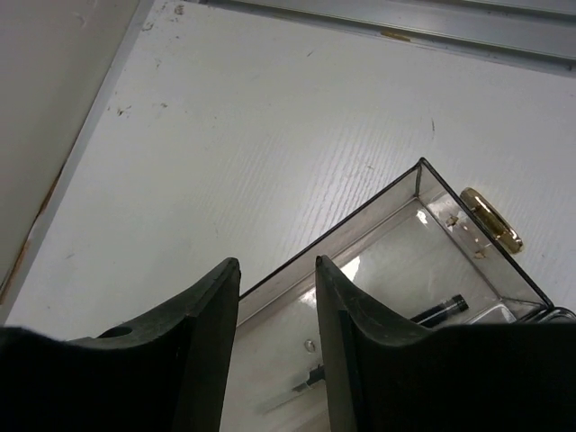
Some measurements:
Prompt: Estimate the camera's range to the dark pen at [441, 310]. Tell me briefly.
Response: From the lens, the dark pen at [441, 310] is about 205mm away.

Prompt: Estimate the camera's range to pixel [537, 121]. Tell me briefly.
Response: From the lens, pixel [537, 121] is about 207mm away.

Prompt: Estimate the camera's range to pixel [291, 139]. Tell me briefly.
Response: From the lens, pixel [291, 139] is about 252mm away.

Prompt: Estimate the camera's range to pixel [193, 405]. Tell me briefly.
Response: From the lens, pixel [193, 405] is about 78mm away.

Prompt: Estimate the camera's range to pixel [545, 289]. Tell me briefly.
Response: From the lens, pixel [545, 289] is about 192mm away.

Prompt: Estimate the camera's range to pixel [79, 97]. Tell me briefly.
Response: From the lens, pixel [79, 97] is about 333mm away.

